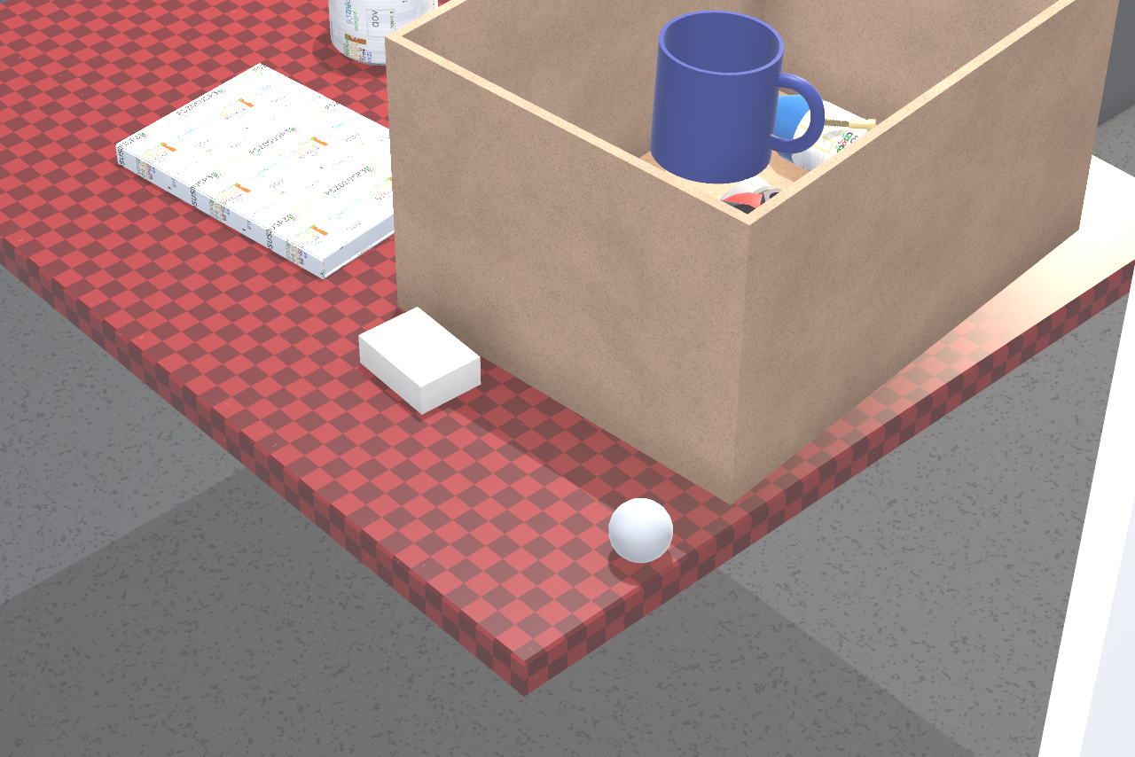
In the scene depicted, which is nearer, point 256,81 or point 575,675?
point 256,81

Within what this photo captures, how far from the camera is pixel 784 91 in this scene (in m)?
1.90

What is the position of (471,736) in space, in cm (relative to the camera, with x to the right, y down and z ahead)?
(-9.3, 34.5, 233.6)

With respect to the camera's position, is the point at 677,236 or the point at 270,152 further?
the point at 270,152

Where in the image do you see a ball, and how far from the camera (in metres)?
(640, 530), 1.470 metres

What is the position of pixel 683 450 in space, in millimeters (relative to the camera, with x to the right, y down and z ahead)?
(74, 46, 1544)

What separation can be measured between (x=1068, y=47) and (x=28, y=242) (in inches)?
29.30

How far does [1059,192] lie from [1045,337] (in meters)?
0.10

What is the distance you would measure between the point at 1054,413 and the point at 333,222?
121.3cm

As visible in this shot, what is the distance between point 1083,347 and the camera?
9.181 ft

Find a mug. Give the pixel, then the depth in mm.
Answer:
(723,106), 1604 mm

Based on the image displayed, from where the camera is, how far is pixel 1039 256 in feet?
5.68

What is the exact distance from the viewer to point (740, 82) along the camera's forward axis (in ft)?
5.23

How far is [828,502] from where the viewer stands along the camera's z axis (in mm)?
2594

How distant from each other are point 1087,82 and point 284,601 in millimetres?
1124

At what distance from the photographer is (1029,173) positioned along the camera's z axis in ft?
5.43

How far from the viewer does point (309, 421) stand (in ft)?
5.24

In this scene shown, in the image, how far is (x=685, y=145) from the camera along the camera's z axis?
1.63 meters
